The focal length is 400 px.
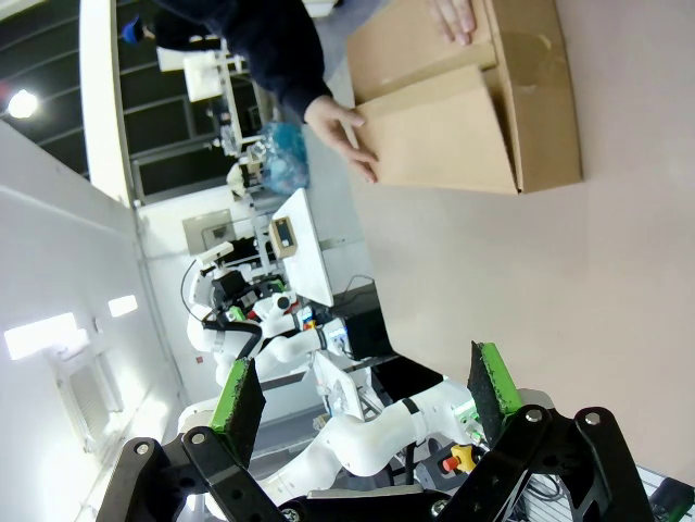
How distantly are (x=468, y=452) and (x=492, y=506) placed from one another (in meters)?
0.769

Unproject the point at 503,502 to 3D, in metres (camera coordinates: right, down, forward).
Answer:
(0.034, 0.048, 0.068)

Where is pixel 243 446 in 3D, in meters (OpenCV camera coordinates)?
(-0.031, 0.056, 0.117)

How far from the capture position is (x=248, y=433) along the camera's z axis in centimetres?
12.4

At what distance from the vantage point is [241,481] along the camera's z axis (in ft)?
0.269

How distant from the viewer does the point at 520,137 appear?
306mm

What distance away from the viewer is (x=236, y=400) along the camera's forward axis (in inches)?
4.60

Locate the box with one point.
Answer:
(467, 121)

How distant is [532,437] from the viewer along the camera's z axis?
0.282 feet

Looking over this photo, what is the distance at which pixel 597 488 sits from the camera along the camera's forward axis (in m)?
0.071

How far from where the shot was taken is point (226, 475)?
0.275 ft

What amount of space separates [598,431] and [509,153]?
0.948 feet

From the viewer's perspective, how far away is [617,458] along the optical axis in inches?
2.85
